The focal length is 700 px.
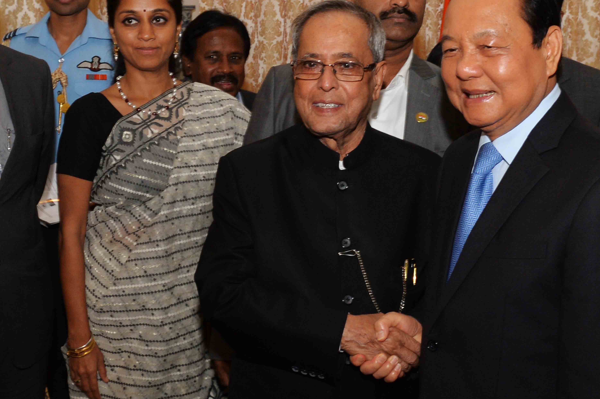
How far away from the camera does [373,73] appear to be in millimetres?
1773

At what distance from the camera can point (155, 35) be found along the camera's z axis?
90.5 inches

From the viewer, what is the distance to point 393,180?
68.5 inches

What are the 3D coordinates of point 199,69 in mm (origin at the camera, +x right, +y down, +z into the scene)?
(-473, -612, 3275)

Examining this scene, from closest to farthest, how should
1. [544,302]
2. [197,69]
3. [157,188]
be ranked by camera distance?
1. [544,302]
2. [157,188]
3. [197,69]

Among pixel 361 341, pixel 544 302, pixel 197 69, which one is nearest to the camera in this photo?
pixel 544 302

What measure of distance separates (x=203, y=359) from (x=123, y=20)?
1.18 metres

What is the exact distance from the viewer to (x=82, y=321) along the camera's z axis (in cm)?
227

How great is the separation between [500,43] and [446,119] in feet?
2.94

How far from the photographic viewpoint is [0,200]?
2.21m

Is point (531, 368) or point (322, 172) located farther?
point (322, 172)

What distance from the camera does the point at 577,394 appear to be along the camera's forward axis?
123 cm

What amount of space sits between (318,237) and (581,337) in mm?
634

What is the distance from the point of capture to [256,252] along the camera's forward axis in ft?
5.46

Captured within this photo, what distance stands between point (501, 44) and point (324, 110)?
19.4 inches

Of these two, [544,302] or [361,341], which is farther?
[361,341]

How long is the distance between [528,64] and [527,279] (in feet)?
1.38

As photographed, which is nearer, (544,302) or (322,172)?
(544,302)

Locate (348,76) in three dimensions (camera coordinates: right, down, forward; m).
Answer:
(0.12, -0.30, 1.71)

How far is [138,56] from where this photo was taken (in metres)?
2.29

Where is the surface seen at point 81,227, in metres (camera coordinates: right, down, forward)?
(-0.70, 0.09, 2.24)

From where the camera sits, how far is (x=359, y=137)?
71.0 inches

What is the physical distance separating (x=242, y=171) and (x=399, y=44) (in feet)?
2.91
